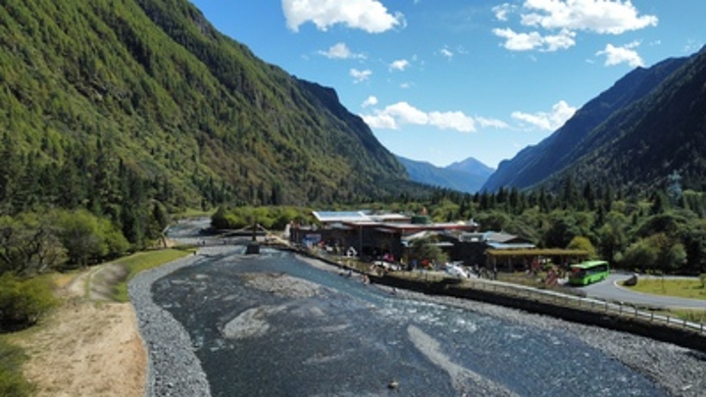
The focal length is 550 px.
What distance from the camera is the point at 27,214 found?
78.2m

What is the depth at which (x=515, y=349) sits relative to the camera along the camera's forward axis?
42344 mm

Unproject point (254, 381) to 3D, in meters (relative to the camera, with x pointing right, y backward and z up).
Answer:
(-6.36, -35.22, -11.84)

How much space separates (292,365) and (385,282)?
119 feet

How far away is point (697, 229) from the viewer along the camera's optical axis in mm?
69688

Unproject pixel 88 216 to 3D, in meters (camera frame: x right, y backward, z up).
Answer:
(-38.38, -79.25, -2.56)

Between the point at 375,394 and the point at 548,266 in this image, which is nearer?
the point at 375,394

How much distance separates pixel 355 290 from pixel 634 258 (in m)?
36.6

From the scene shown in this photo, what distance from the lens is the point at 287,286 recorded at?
70438 mm

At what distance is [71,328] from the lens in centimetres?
4297

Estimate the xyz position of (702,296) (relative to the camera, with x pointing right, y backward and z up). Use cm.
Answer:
(3292, -5138, -923)

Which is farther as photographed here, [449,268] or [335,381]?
[449,268]

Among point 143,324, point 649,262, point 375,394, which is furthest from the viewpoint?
point 649,262

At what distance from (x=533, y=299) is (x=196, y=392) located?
1417 inches

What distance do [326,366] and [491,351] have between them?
43.0 ft

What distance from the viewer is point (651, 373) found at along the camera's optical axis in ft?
119

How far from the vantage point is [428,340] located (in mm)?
44938

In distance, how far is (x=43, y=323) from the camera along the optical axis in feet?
142

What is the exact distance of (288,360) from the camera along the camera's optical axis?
39.7 metres

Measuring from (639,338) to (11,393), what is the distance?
43.0m

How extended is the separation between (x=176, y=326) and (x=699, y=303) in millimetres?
46872

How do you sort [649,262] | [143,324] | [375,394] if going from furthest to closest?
[649,262], [143,324], [375,394]

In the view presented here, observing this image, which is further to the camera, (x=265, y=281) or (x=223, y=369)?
(x=265, y=281)
